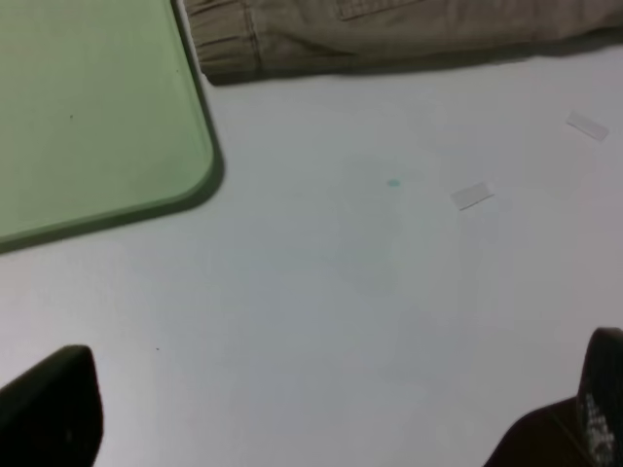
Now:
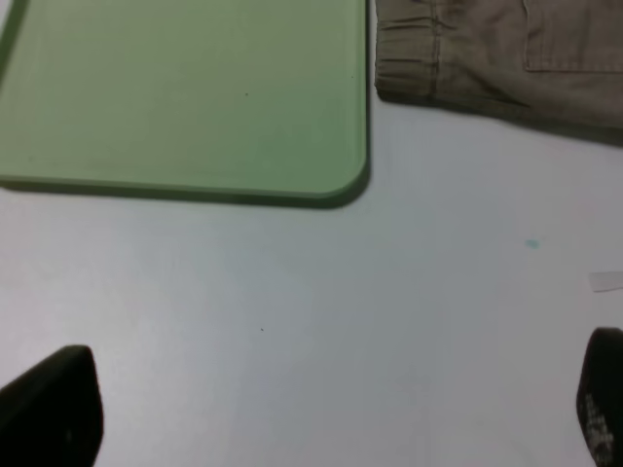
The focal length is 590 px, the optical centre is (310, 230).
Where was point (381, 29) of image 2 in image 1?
[190, 16]
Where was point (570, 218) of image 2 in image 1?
[421, 148]
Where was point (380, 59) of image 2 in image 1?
[198, 46]
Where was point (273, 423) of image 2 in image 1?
[193, 438]
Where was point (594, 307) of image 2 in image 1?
[463, 225]
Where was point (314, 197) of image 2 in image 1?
[172, 201]
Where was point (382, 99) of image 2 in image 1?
[213, 84]
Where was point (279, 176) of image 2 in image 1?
[130, 191]
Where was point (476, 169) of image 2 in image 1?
[323, 128]
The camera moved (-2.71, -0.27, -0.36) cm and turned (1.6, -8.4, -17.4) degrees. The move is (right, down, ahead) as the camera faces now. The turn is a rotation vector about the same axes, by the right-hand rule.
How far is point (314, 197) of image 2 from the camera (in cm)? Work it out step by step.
Match in image 1: (172, 201)
Lens distortion: small
Without the rotation = (172, 201) rotated by (-1.6, 8.4, 17.4) degrees = (272, 192)
Disparity in x = 272 - 314 = -42 px
Pixels from centre = 272 - 310 = -38 px
Depth = (focal length * move right - pixels from centre * move ahead) / disparity = (590 * (-2.71) - (-38) * (-0.36)) / (-42) = (-1598.9 - 13.68) / (-42) = -1612.58 / (-42) = 38.4 cm
